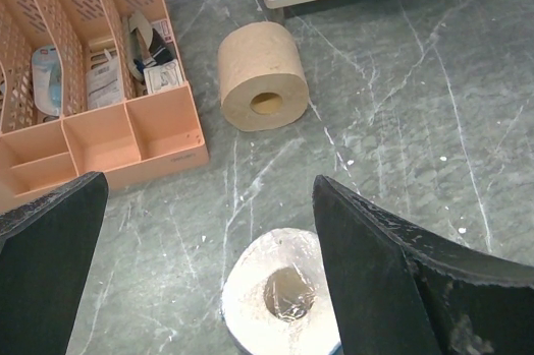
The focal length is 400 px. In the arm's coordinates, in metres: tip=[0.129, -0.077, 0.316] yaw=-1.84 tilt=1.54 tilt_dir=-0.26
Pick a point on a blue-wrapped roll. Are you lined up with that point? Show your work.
Blue-wrapped roll: at (284, 311)
Where the gripper would land if lowered straight down: (259, 320)
Offset right in the image ≈ 0.019 m
Offset up in the image ≈ 0.006 m
Image right, in the arm's axes = (cos(yaw), sin(yaw)) = (cos(-1.84), sin(-1.84)) = (-0.266, -0.964)
Image up, in the arm's axes = (-sin(yaw), cos(yaw)) = (0.964, -0.266)
Move = offset right × image right + offset up × image up = 0.019 × (-0.266, -0.964) + 0.006 × (0.964, -0.266) = (0.001, -0.020) m
Target = tip + move = (0.129, -0.077) + (0.001, -0.020) = (0.130, -0.097) m
Length of the move = √(0.001² + (-0.020)²) = 0.02002 m
Lined up (within 0.02 m)? 0.02002 ≥ 0.02, so no
